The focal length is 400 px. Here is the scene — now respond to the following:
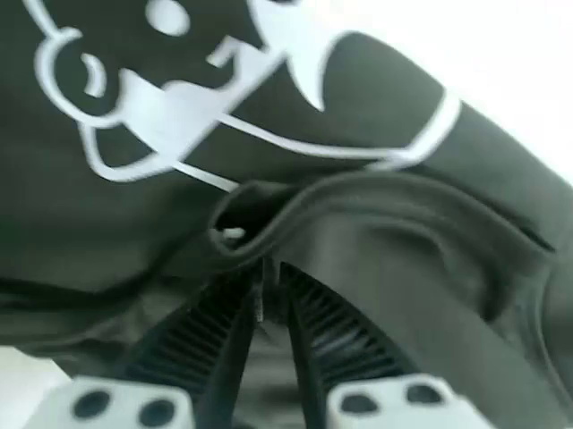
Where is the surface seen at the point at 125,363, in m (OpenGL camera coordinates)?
(-0.035, -0.031, -0.083)

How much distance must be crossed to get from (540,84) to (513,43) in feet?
0.05

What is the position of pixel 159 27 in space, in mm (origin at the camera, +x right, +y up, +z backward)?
(-40, 56, -120)

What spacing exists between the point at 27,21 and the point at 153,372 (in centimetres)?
10.8

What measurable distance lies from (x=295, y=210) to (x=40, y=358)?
103 mm

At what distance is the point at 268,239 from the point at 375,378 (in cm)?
6.1

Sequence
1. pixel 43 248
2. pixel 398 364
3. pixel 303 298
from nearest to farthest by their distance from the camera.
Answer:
pixel 398 364 < pixel 303 298 < pixel 43 248

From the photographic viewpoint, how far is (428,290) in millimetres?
146

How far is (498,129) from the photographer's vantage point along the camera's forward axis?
132mm

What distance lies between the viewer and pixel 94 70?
12.2 centimetres

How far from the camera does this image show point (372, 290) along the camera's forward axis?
0.14m

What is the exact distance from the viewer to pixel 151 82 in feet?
0.41

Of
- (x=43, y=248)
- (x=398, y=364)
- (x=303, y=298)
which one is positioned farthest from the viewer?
(x=43, y=248)

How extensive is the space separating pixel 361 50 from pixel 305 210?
5.3cm

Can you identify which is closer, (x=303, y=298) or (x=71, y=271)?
(x=303, y=298)

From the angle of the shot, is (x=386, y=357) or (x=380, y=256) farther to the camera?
(x=380, y=256)

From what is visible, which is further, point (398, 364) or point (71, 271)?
point (71, 271)

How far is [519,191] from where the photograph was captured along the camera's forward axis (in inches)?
5.37

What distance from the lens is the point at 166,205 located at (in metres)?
0.13

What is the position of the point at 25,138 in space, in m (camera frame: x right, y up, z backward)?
(-0.084, 0.024, -0.126)

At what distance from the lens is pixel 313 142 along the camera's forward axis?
131 millimetres

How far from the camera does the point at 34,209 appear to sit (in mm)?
129

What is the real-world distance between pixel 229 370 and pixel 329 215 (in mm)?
62
